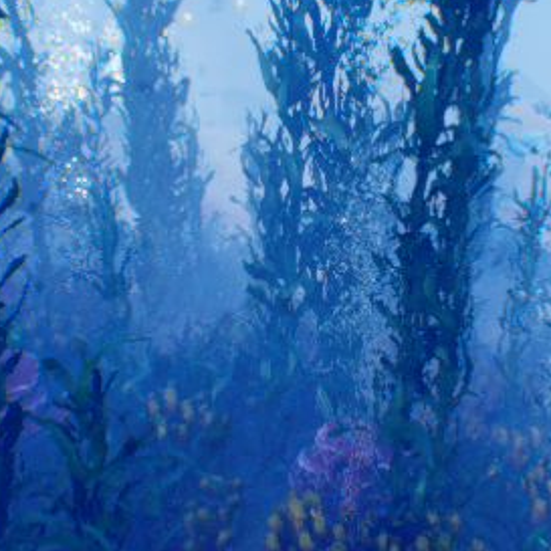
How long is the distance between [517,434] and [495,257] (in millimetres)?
7291

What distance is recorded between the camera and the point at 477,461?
7.52 meters

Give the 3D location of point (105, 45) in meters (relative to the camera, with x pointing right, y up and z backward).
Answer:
(-10.48, 14.55, -41.53)

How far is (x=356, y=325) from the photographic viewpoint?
8180mm

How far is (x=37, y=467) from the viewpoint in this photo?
819 centimetres

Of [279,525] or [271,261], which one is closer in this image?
[279,525]

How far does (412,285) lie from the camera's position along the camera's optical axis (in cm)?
576

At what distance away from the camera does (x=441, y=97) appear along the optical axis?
5068mm

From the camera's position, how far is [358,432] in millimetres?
7949

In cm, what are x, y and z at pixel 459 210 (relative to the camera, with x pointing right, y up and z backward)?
(162, 56, -550)

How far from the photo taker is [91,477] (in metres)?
5.39

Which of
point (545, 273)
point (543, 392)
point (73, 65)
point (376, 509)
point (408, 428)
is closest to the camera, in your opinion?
point (408, 428)

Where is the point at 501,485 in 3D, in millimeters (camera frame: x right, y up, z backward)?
(2835, -2602, -7854)

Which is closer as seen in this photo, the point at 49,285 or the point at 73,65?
the point at 49,285

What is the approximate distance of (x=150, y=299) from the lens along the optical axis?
1175cm

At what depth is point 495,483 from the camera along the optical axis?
764 cm

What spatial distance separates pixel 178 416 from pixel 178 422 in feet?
0.34

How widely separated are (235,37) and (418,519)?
129 ft

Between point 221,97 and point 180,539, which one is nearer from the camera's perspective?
point 180,539

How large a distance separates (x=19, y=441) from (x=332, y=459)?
386 cm

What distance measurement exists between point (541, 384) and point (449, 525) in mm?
5718

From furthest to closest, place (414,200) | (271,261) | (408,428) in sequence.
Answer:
1. (271,261)
2. (408,428)
3. (414,200)

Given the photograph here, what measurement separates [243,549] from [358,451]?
1.69 m
